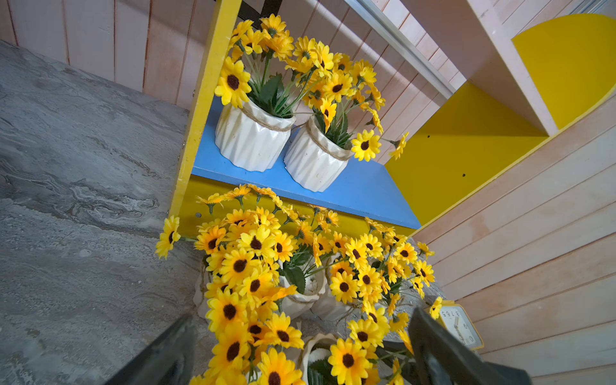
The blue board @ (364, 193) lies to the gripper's right.
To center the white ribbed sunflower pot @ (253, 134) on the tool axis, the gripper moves 5.9cm left and 3.4cm up.
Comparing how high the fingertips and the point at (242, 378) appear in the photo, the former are higher.
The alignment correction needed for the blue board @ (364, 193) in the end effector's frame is 12.6cm right and 10.4cm down.
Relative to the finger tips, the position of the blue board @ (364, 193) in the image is higher.
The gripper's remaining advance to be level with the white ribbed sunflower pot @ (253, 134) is 19.9cm.
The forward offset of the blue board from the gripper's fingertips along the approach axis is 33.1cm.
